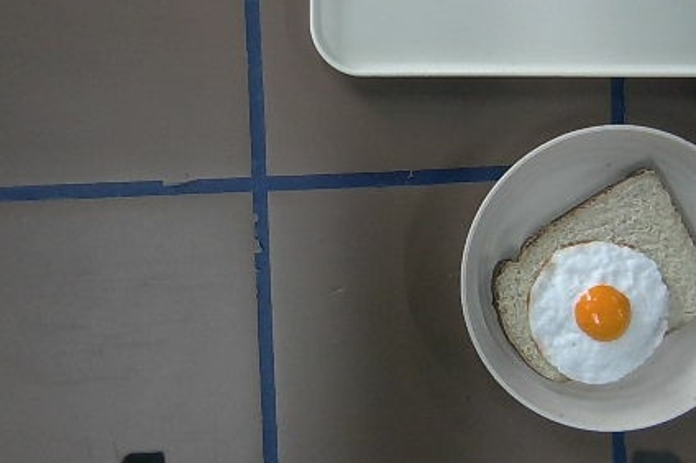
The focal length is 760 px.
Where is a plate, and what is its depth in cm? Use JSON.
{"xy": [560, 174], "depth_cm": 49.4}
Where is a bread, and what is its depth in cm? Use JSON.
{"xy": [632, 212], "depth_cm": 49.1}
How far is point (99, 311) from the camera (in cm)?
50.9
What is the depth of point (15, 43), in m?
0.496
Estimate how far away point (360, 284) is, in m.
0.510
